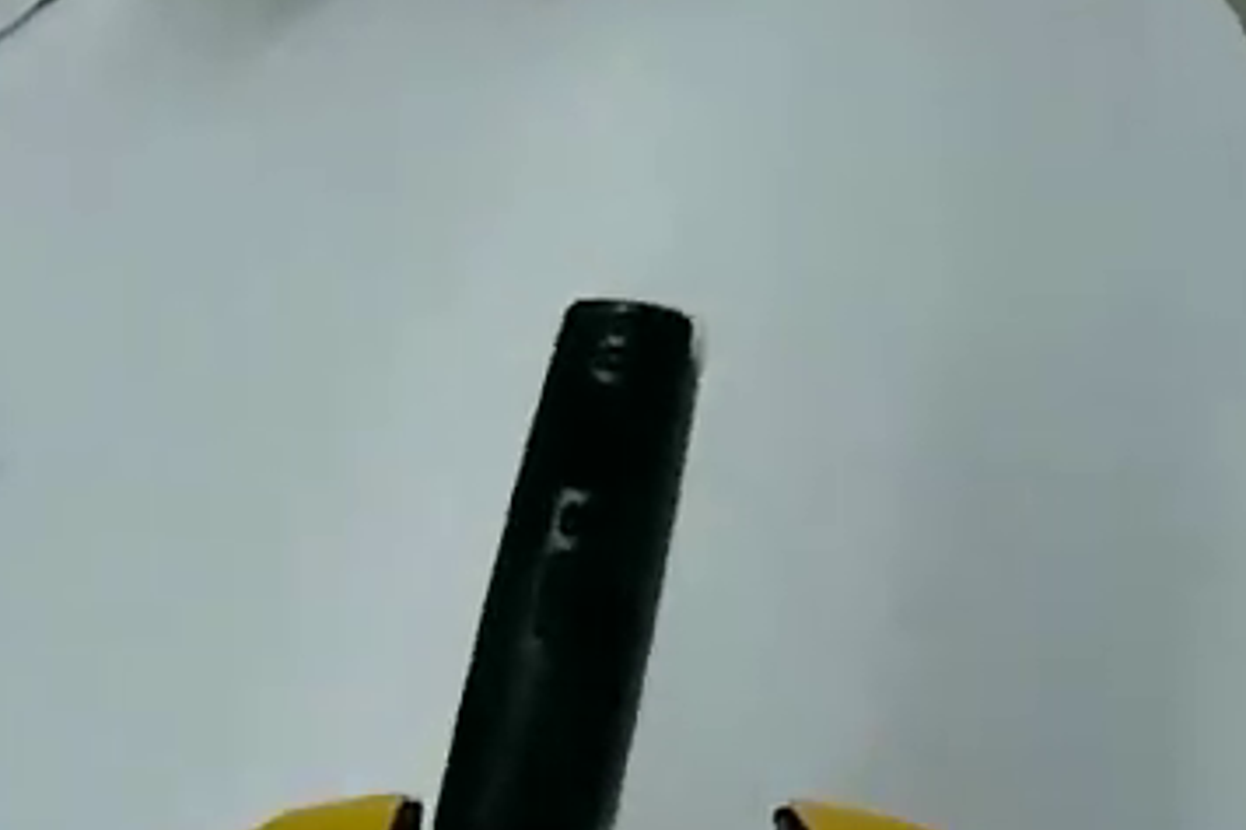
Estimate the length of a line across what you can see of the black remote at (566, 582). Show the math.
True size: about 4.2 cm
Endpoints: (495, 566), (656, 603)
Size in pixels = sqrt((656 - 495)^2 + (603 - 566)^2) = 165 px
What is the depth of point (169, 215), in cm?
27.0
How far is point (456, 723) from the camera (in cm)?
17.2
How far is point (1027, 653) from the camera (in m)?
0.17
